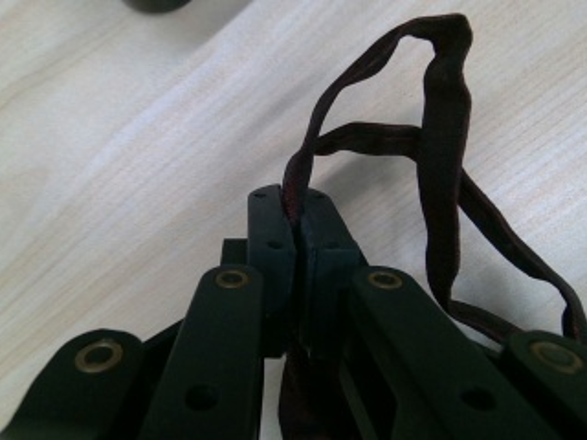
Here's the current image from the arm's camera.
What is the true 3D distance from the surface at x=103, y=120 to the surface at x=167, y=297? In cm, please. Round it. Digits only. 6
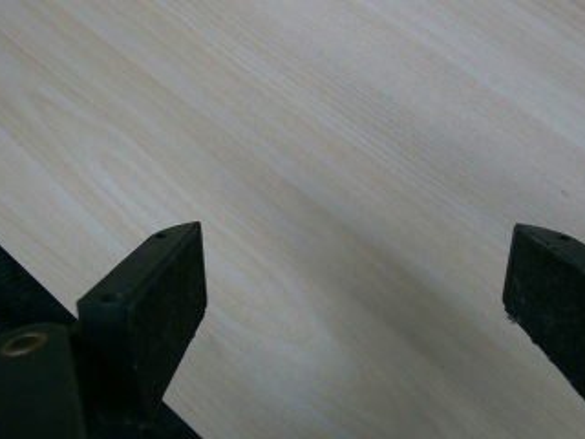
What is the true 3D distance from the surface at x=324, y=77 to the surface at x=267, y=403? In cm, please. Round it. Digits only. 14
